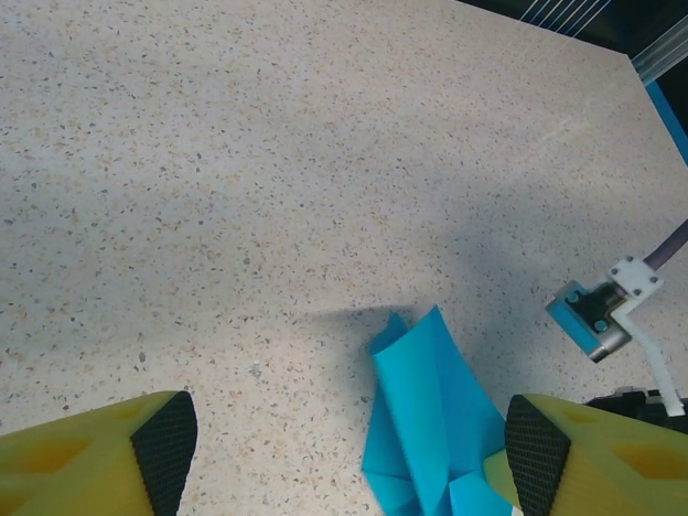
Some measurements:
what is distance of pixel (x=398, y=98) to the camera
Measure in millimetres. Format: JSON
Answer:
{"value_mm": 412}
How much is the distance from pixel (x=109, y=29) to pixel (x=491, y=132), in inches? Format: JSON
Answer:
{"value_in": 14.1}
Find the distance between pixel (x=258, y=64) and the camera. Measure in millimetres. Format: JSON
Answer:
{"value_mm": 357}
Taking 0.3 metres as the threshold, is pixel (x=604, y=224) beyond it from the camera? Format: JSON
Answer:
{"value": true}
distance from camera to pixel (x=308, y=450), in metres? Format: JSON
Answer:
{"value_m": 0.252}
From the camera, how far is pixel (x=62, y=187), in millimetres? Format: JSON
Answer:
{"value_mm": 255}
